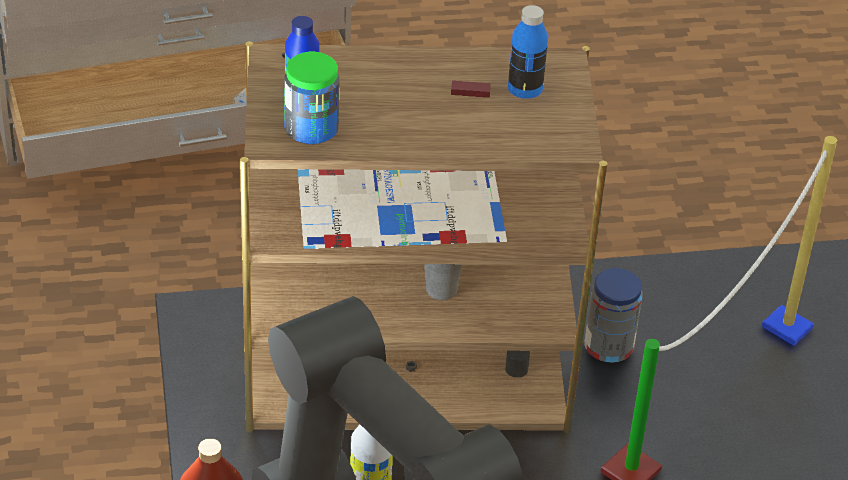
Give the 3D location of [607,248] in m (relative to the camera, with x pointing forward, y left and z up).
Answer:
(4.518, -0.402, -0.019)

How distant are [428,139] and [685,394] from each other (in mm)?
711

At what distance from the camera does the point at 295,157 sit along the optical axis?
9.357 feet

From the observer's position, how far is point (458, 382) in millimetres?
3294

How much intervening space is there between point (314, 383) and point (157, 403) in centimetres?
155.6

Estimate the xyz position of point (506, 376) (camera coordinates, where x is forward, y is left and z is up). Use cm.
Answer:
(330.8, -13.2, -21.9)

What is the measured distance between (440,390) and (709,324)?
1.599 feet

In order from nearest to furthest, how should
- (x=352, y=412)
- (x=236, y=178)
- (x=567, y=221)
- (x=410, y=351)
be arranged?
(x=352, y=412), (x=567, y=221), (x=410, y=351), (x=236, y=178)

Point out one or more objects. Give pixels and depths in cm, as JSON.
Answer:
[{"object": "jar", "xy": [311, 98], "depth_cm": 281.1}]

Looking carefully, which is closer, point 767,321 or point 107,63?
point 767,321

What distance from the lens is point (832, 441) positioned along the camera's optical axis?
3.258 m

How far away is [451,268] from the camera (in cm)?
312.0

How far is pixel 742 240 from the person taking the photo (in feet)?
14.949

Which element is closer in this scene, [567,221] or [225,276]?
[567,221]

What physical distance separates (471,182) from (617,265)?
520mm

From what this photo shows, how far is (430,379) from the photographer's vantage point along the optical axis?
3296mm

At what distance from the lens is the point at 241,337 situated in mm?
3368

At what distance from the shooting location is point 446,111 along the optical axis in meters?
2.940
